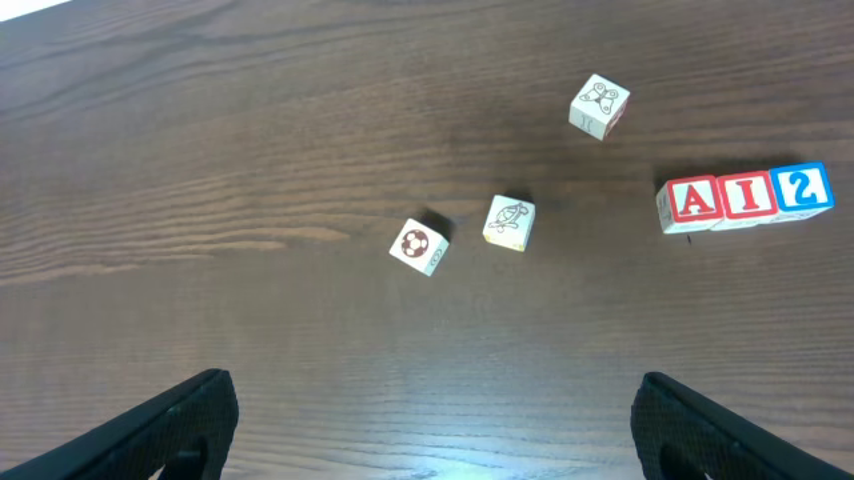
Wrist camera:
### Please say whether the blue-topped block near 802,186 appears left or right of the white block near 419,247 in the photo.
Right

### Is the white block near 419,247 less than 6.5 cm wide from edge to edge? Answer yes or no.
Yes

